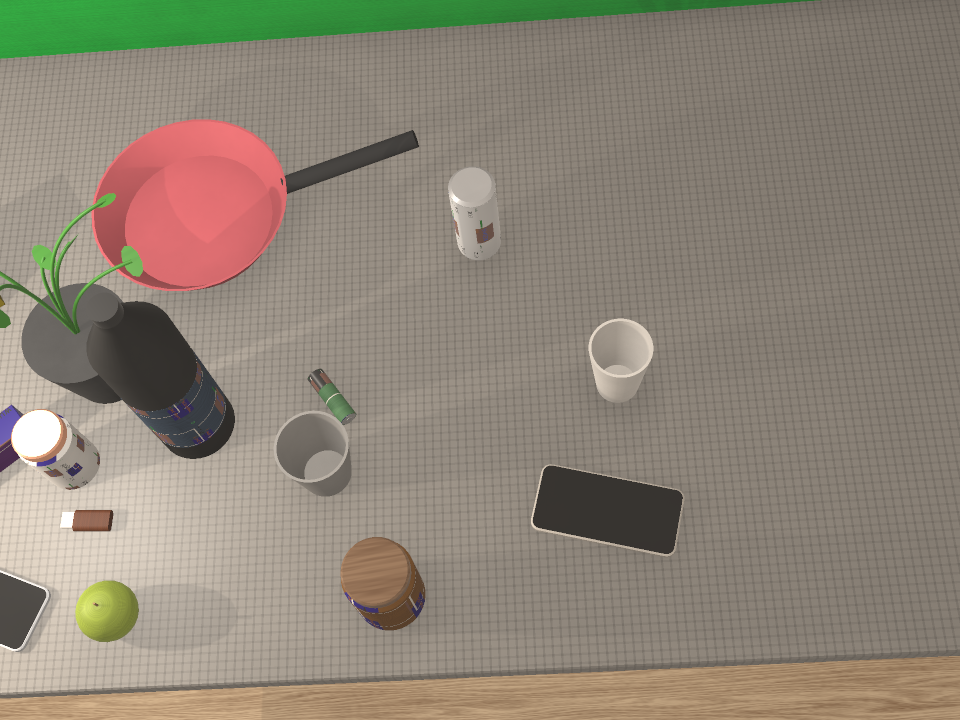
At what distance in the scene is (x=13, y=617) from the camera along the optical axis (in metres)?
1.314

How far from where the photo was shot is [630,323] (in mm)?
1301

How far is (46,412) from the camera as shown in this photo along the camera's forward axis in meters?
1.294

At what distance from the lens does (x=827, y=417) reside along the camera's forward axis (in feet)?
4.425

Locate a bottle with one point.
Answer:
[158,375]

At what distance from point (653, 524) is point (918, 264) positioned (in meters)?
0.450

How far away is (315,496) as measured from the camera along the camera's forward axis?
4.440 ft

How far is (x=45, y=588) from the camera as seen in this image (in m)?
1.326

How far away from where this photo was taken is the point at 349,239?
58.25 inches

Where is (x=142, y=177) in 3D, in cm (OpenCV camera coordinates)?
(-42.6, -23.0, 152.3)

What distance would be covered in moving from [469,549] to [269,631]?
0.232 metres

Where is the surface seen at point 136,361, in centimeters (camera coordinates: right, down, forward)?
(-32.8, 0.1, 115.4)

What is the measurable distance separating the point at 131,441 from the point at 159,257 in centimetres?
23.7

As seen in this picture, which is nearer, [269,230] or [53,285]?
[53,285]

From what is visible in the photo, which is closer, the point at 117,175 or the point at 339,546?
the point at 339,546

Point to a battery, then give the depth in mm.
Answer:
(331,396), 1377 mm

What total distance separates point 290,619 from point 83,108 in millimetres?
743

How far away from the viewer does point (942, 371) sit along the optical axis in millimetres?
1361

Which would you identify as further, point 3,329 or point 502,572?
point 3,329
